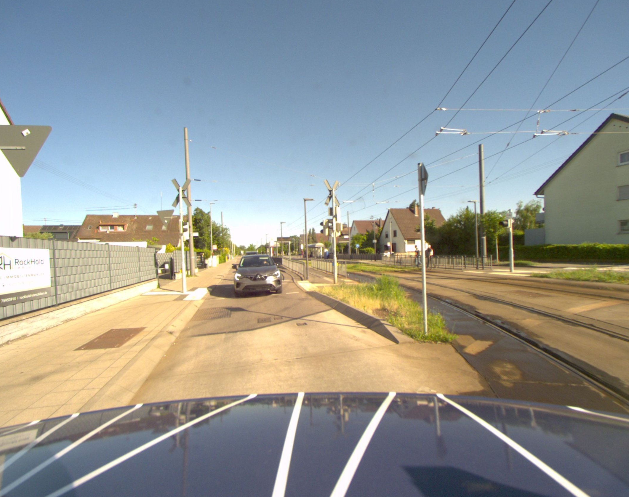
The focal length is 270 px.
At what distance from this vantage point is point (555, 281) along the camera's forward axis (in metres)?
11.7

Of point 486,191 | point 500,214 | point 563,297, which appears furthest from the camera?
point 486,191

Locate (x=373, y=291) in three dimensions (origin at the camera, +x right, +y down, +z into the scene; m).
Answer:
(1.99, 1.52, 9.44)

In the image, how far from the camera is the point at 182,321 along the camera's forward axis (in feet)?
21.6

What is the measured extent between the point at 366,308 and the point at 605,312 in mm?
5287

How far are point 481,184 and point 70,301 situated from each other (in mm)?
29403

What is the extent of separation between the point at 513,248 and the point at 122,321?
30787 millimetres

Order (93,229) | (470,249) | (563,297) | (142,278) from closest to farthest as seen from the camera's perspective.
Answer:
1. (563,297)
2. (142,278)
3. (470,249)
4. (93,229)

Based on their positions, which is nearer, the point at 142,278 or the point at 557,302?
the point at 557,302

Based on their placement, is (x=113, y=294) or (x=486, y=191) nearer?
(x=113, y=294)

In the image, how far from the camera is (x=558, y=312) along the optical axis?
21.7ft

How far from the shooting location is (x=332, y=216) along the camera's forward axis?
12.9m

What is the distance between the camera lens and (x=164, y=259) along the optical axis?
23517 mm

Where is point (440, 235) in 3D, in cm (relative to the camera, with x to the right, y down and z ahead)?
(1602, -157, 3568)

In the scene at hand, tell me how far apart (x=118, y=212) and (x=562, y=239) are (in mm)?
69472

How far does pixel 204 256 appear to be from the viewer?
103 ft

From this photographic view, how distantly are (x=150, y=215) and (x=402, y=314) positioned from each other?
6190cm

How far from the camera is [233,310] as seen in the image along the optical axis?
8.29 m

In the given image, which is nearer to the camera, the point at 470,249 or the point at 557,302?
the point at 557,302

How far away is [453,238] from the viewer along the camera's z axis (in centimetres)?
3462

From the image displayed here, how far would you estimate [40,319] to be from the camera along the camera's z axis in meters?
5.12

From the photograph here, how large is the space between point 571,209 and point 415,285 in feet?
81.5

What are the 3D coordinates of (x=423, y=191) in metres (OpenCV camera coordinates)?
(1.77, -0.93, 4.58)
